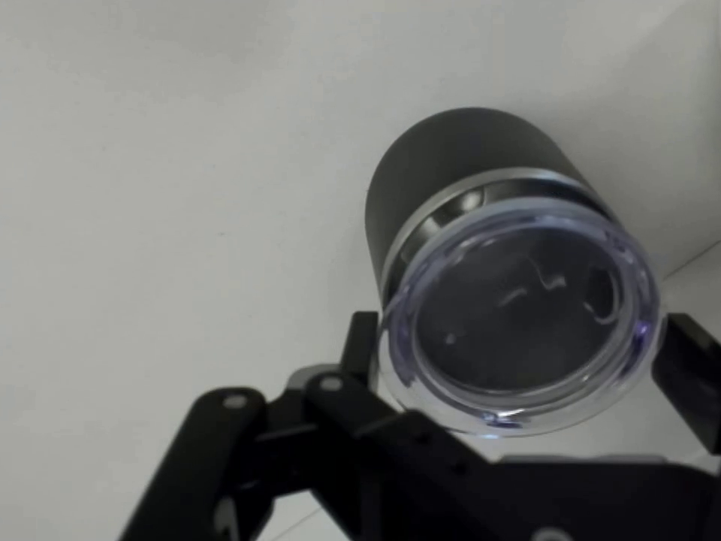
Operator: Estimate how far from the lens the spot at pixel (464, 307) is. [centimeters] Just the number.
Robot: 16.0
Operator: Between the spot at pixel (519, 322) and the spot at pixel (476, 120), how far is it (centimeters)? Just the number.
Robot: 10.1
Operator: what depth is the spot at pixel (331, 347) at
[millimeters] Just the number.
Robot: 310
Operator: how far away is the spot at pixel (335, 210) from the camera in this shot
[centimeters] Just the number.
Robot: 27.4
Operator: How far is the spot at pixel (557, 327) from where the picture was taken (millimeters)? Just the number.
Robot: 165
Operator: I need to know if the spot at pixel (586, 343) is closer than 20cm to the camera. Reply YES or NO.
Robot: YES
